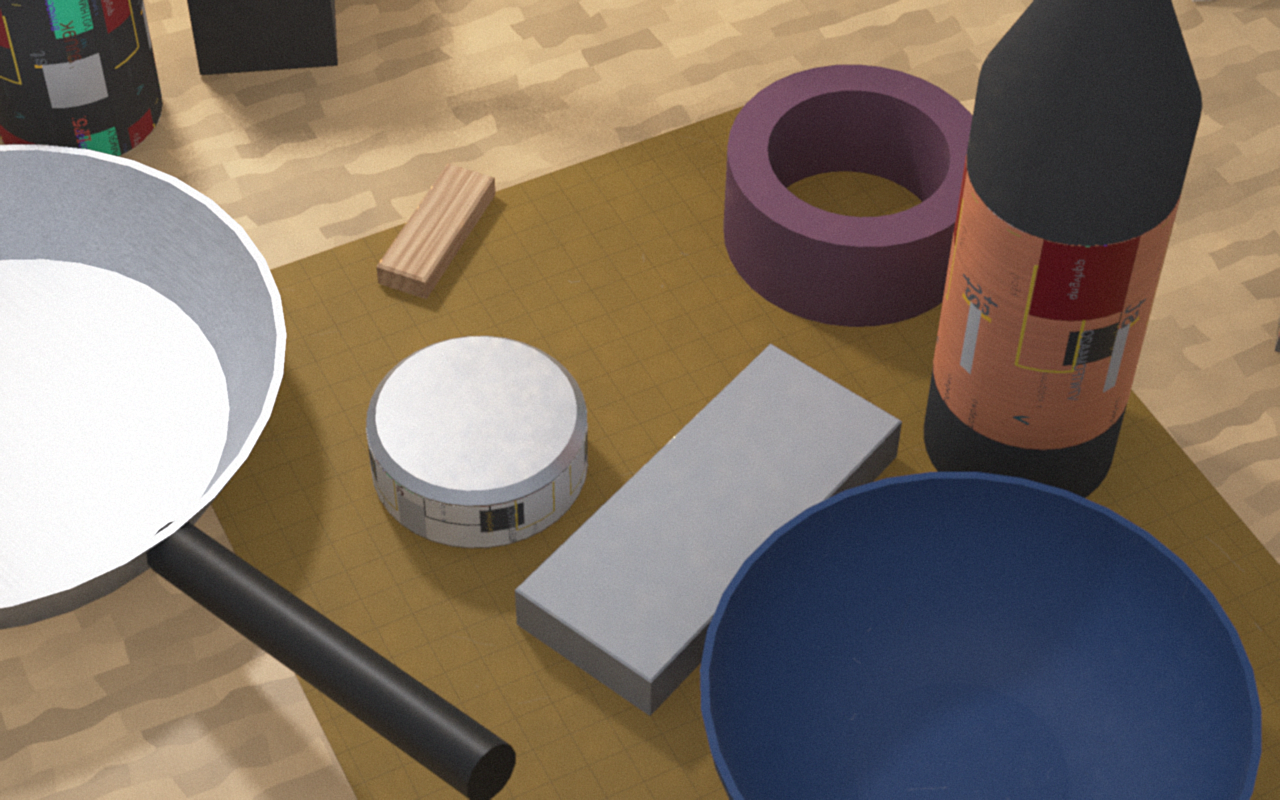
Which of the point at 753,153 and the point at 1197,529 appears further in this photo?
the point at 753,153

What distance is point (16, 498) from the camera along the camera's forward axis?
0.920m

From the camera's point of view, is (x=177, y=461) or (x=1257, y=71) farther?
(x=1257, y=71)

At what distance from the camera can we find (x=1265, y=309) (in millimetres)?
997

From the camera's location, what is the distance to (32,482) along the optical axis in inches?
36.41

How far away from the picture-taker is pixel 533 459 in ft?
2.936

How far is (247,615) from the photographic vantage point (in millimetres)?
828

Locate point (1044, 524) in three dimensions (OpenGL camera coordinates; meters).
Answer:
(0.148, -0.046, -0.868)

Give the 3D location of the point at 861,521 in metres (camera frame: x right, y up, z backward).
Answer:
(0.081, -0.044, -0.867)

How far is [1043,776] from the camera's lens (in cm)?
84.3

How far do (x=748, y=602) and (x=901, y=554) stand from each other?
6.9 cm

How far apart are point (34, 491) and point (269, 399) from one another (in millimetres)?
104

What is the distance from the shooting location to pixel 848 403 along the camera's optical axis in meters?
0.930

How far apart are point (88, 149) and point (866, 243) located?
344 millimetres

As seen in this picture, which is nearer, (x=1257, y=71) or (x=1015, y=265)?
(x=1015, y=265)

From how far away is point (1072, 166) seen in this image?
78.4 cm

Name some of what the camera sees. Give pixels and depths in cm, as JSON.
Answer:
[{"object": "box", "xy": [700, 524], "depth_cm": 89.0}, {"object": "block", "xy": [436, 231], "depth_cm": 100.3}]

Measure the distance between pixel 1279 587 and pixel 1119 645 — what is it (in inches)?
3.30
